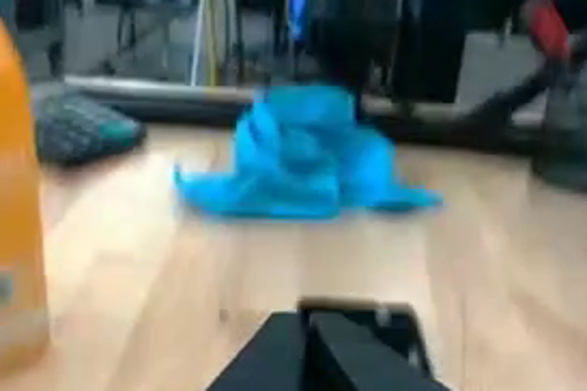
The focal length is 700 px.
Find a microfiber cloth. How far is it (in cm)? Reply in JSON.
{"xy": [310, 172], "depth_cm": 57.5}
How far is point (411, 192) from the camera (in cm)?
60.3
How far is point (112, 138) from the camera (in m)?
0.67
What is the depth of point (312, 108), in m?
0.58
